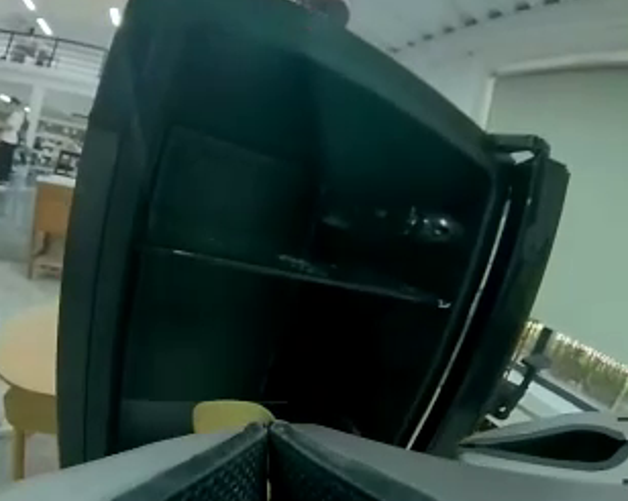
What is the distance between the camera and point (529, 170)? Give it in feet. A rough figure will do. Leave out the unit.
1
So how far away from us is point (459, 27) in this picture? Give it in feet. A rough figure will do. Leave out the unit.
8
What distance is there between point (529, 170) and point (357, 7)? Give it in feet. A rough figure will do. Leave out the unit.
10
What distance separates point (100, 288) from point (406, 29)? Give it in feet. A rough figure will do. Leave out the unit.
11
